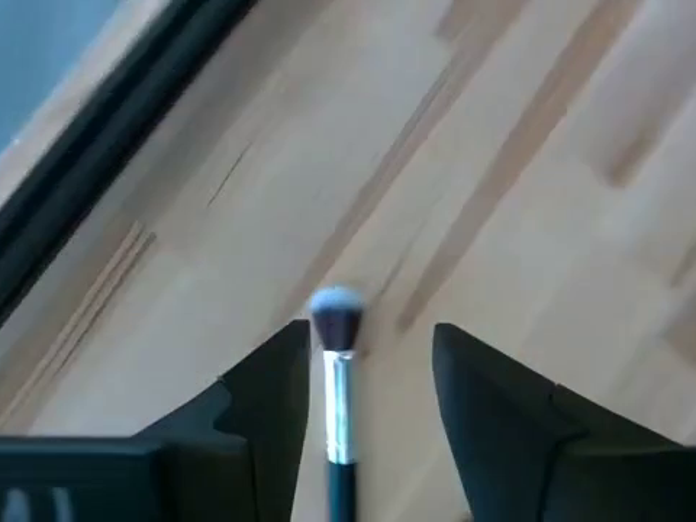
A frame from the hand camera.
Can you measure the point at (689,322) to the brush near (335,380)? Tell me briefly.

About 16.2 cm, straight-line.

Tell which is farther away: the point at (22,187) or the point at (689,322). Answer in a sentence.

The point at (689,322), it's more distant.

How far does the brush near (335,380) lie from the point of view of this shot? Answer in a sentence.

It's about 18.7 cm away.

